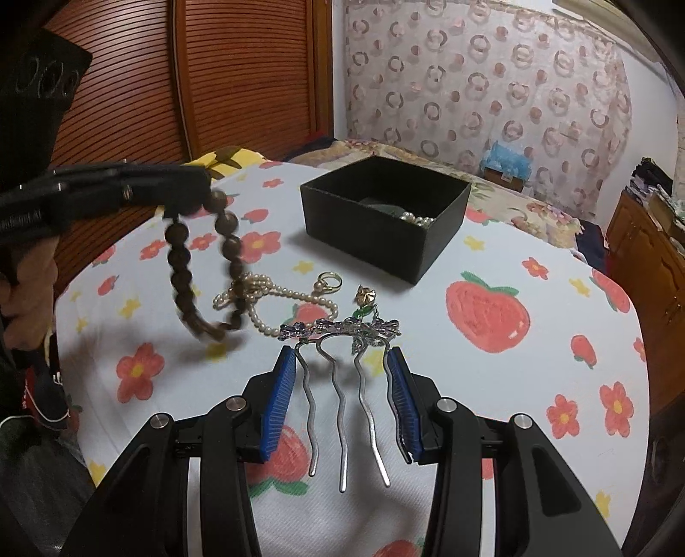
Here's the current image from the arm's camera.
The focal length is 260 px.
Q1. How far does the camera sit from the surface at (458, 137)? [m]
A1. about 1.62 m

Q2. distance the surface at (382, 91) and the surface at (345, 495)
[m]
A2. about 2.33 m

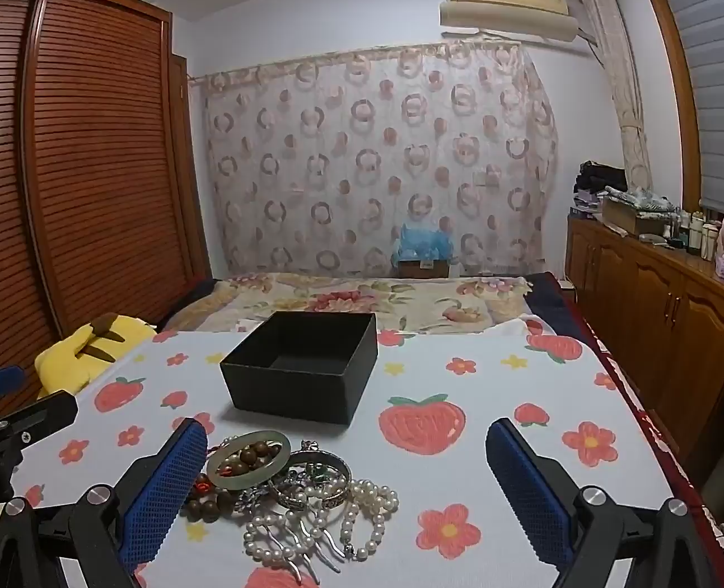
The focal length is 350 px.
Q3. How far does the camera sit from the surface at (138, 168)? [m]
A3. about 1.03 m

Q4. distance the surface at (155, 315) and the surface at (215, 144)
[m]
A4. about 1.51 m

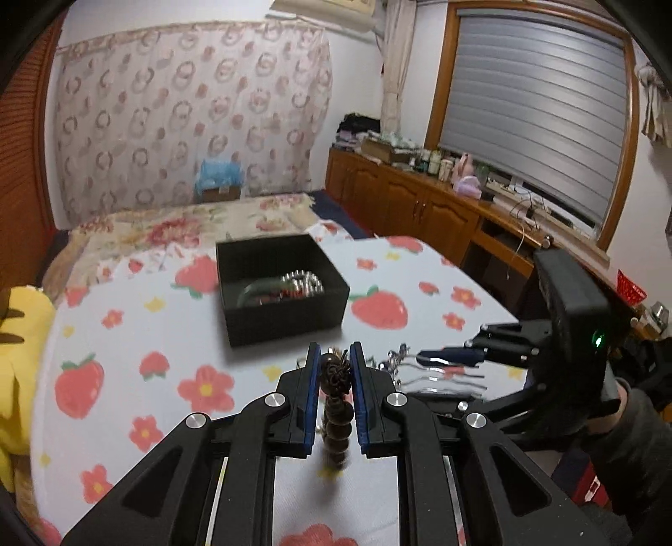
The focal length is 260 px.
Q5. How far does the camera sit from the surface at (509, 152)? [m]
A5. about 1.25 m

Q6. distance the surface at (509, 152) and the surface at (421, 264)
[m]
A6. about 1.52 m

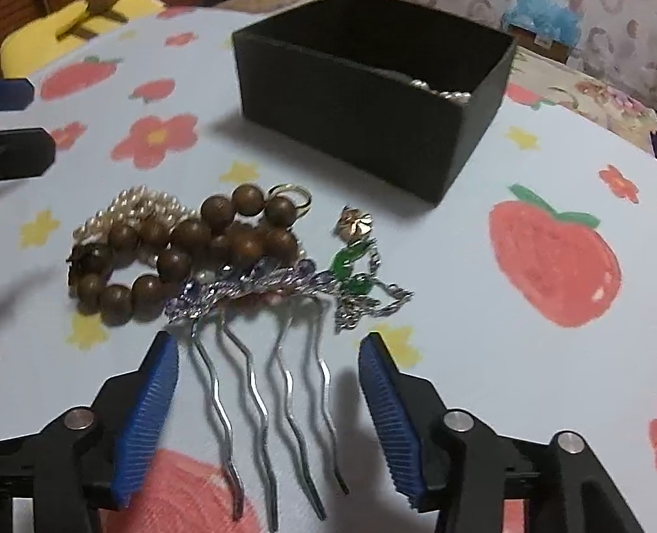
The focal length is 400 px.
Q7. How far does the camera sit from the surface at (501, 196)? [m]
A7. about 0.20 m

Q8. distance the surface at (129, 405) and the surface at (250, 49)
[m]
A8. about 0.18 m

